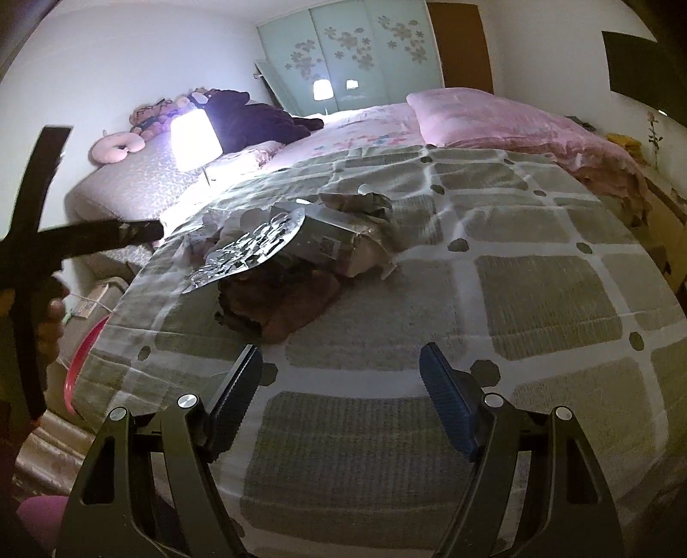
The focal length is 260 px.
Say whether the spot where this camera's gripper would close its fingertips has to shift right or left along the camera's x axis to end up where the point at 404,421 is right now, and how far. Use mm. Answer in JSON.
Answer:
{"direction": "right", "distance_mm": 29}

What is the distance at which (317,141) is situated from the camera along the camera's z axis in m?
1.207

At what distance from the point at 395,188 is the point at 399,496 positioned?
27.7cm

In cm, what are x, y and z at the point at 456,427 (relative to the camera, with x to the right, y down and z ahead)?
(3.7, 4.7, 7.1)

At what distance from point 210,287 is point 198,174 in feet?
4.071

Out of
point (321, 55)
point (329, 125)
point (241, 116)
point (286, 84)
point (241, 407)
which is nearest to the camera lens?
point (241, 407)

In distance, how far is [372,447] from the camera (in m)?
0.104

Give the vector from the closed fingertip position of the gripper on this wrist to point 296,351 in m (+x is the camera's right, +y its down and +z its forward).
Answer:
(-0.028, 0.005, 0.024)

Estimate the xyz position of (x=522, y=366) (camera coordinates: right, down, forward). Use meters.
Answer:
(0.096, 0.045, 0.111)

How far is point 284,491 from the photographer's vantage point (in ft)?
0.306

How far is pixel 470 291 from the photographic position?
0.154 metres

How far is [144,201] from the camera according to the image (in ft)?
2.824

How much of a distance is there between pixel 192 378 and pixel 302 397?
0.274 ft

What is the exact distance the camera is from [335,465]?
10.1 centimetres

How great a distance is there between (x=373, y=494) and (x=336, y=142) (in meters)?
1.228

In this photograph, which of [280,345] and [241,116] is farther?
[241,116]

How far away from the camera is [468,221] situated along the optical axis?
204 mm

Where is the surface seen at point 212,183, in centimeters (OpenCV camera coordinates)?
(-58.5, -44.9, 104.2)

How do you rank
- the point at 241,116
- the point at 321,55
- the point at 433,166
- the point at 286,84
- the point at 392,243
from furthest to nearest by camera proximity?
the point at 286,84 > the point at 321,55 > the point at 241,116 > the point at 433,166 > the point at 392,243

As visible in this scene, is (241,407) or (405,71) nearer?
(241,407)

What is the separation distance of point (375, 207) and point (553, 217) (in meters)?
0.178

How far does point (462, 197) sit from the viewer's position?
237 mm

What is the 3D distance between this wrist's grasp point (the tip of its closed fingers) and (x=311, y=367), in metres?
0.025

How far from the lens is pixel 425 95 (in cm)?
133.9

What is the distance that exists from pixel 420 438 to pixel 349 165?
1.162ft

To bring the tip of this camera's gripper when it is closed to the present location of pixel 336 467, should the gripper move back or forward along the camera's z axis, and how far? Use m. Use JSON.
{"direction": "back", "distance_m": 0.029}
